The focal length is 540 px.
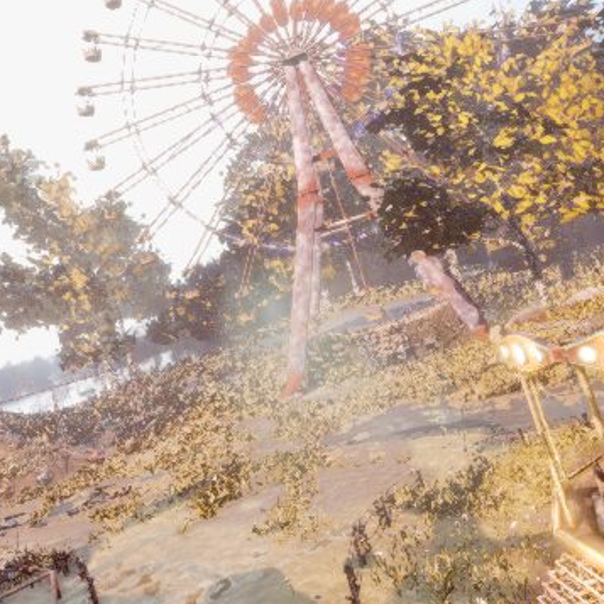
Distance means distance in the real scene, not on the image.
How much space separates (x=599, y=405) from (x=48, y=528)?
81.5 ft

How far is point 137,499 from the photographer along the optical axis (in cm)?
2587

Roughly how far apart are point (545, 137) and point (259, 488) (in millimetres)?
21299

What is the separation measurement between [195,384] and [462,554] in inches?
2039

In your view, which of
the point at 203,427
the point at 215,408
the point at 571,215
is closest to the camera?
the point at 571,215

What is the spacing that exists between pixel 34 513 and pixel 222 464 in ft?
37.4

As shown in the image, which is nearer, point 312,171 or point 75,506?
point 75,506

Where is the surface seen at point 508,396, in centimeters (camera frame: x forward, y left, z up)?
(2937, -1000, -463)

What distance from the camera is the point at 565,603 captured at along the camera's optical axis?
403 inches

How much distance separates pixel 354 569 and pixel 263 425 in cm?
2093

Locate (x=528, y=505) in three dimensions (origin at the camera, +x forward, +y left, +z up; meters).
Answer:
(15.89, -5.84, -5.34)

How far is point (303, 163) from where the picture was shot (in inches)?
1742

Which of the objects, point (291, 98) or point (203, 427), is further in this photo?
point (291, 98)

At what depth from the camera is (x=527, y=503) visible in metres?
16.1

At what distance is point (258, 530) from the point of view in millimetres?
17835

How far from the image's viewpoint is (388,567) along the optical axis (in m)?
14.1

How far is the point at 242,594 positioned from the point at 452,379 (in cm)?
2175

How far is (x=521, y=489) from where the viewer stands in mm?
16611

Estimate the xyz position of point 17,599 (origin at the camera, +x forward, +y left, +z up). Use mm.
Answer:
(16994, 9264, -9614)

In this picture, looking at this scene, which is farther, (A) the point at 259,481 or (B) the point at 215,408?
(B) the point at 215,408

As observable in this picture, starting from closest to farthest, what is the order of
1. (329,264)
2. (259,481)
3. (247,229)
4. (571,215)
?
(259,481), (571,215), (329,264), (247,229)

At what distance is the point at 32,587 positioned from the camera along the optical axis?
57.9 ft

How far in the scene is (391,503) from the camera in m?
17.8
